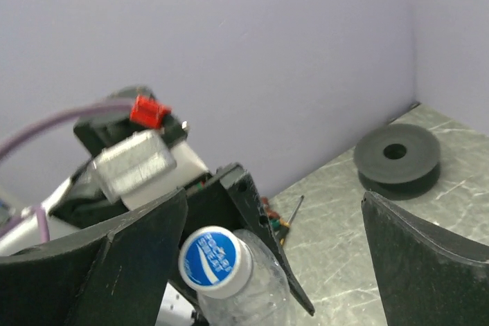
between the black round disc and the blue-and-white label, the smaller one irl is the blue-and-white label.
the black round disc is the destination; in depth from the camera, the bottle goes farther
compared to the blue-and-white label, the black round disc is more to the right in this shot.
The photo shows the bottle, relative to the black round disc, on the left.
